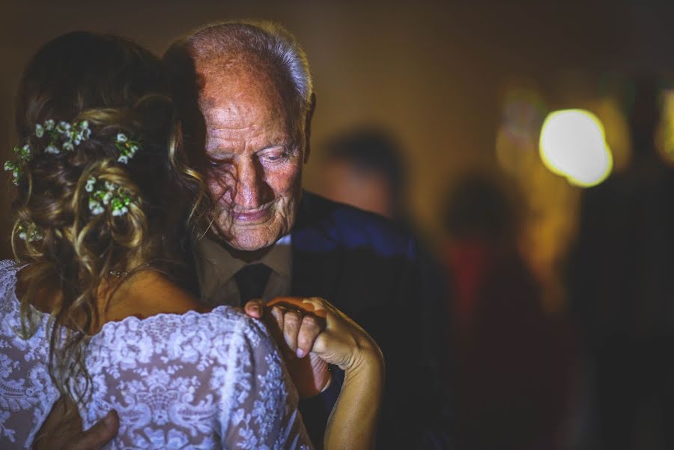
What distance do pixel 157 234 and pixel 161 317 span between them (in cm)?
19

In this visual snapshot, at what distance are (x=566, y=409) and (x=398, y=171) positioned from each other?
207cm

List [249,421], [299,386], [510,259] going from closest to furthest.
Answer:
1. [249,421]
2. [299,386]
3. [510,259]

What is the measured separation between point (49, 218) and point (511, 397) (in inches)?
130

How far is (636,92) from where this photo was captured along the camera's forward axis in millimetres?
3748

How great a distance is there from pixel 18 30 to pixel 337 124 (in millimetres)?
2171

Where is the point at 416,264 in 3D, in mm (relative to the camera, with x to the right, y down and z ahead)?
(263, 129, 2062)

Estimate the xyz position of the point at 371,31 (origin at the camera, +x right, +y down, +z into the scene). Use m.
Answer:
(0.26, -1.49, 4.80)

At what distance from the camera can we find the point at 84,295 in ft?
3.69

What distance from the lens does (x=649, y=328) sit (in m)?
3.69

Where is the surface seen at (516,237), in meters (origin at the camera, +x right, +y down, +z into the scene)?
(1.38, 0.10, 4.82)

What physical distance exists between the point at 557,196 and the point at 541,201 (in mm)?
253

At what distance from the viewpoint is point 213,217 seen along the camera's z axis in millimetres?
1695

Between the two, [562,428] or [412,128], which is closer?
[562,428]

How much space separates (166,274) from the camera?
1157 millimetres

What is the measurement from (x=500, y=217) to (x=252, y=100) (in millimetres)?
2760

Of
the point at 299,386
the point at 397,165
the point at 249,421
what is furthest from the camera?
the point at 397,165

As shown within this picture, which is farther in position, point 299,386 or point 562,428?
point 562,428

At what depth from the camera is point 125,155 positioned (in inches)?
43.9

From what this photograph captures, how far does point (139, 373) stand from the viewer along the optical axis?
3.42ft

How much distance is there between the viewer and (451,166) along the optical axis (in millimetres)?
5188

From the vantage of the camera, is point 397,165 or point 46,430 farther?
point 397,165

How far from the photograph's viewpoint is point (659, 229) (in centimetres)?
363
